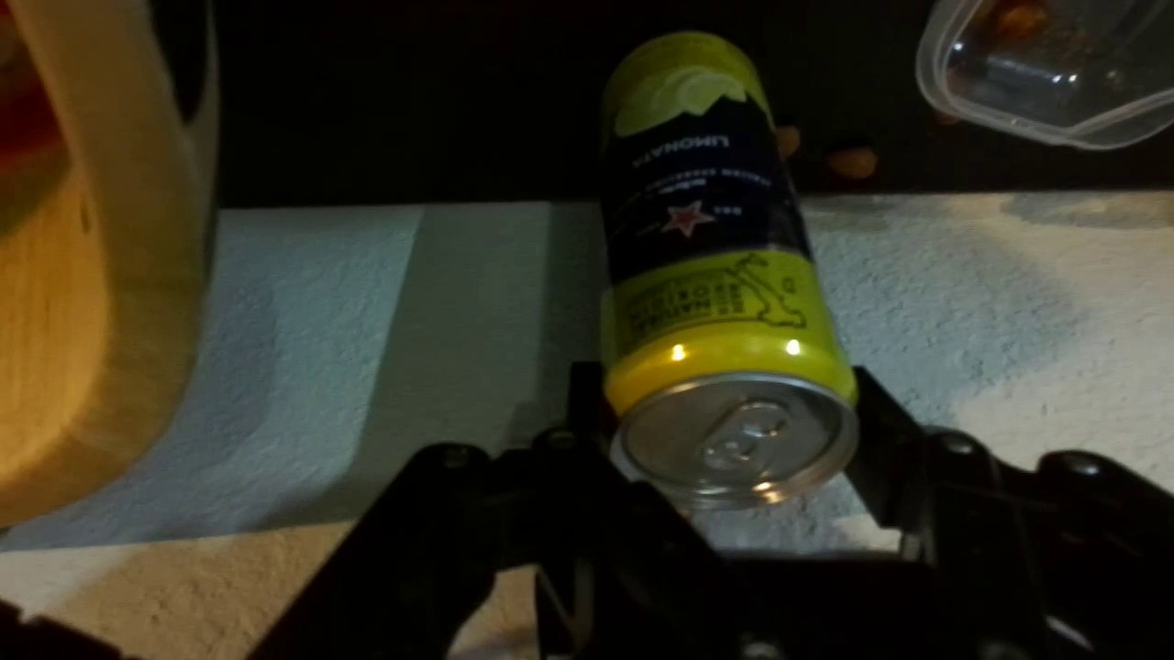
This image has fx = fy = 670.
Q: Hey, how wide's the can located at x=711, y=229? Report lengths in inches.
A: 2.0 inches
